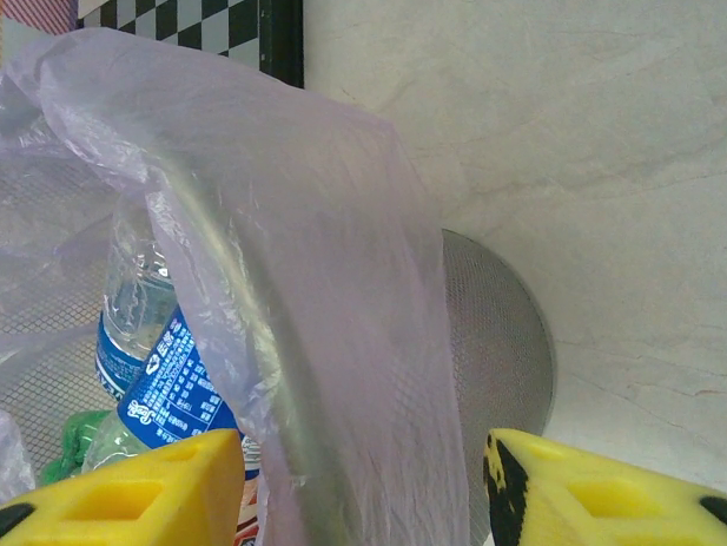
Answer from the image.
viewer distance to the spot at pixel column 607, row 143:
0.30 m
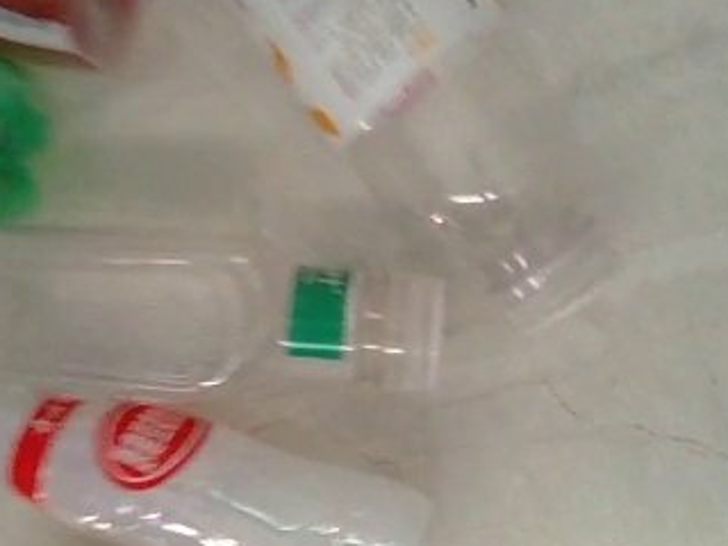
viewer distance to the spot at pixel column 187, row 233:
0.34 m
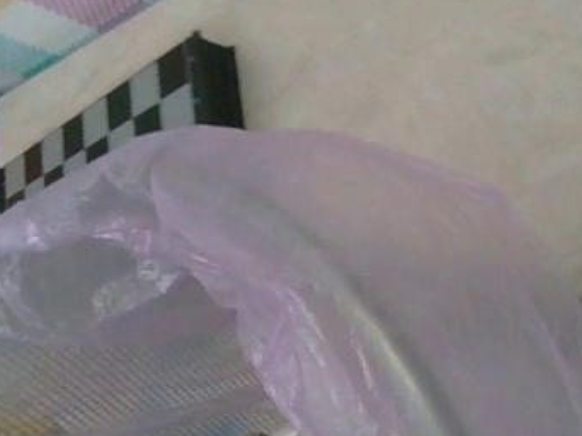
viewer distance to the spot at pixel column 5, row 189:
0.78 m
